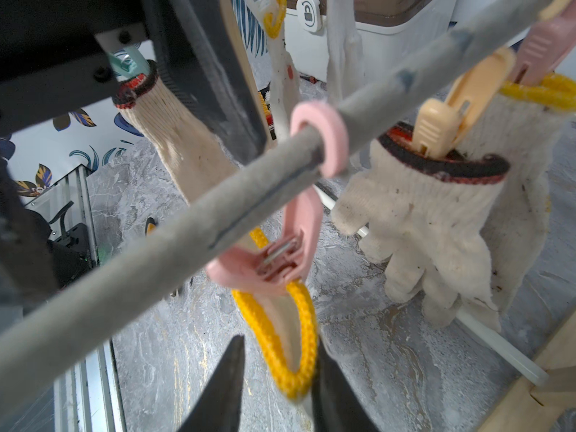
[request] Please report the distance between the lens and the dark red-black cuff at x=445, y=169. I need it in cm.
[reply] 11.8cm
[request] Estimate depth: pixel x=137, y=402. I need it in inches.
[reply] 12.1in
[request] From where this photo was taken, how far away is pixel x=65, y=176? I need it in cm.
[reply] 59.5cm
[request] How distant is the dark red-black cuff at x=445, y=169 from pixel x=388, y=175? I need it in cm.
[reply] 3.2cm
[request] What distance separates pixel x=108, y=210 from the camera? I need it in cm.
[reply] 49.8cm
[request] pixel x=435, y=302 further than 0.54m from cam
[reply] No
